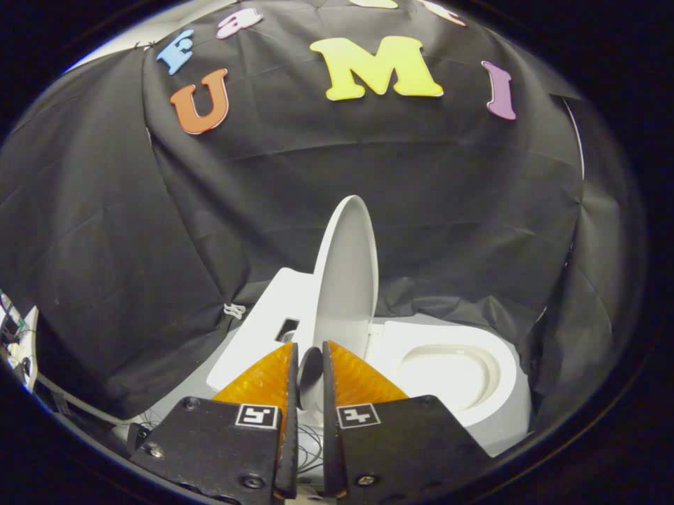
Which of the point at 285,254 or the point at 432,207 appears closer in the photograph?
the point at 432,207

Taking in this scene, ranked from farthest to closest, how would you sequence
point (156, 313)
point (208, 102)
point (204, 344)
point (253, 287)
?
point (253, 287), point (204, 344), point (156, 313), point (208, 102)

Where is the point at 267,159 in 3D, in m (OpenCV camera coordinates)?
(-0.272, -0.438, 0.819)

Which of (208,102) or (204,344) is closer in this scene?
(208,102)

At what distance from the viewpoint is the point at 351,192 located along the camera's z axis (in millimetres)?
868

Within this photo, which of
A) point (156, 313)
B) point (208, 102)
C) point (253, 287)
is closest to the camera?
point (208, 102)

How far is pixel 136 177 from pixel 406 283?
58.38 inches

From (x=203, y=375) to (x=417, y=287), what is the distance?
1.211 meters

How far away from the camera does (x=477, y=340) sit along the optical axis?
1.613 ft

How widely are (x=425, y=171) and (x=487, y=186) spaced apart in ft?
0.945

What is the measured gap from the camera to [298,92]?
0.615 m

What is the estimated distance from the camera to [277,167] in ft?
2.751

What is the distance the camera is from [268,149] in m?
0.788

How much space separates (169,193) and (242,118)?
1.807 feet

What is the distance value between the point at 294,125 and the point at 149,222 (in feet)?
2.633

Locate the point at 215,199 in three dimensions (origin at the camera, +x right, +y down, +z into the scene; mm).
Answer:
(-577, -297, 945)

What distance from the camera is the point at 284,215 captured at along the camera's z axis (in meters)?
0.986

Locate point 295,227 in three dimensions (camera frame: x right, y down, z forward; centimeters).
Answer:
(-19.0, -13.1, 101.9)

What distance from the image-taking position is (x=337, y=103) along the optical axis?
629 millimetres

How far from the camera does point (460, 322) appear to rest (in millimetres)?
1094

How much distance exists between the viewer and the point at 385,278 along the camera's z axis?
1143 millimetres

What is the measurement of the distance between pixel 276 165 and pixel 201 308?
92.8 cm

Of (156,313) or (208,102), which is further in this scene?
(156,313)
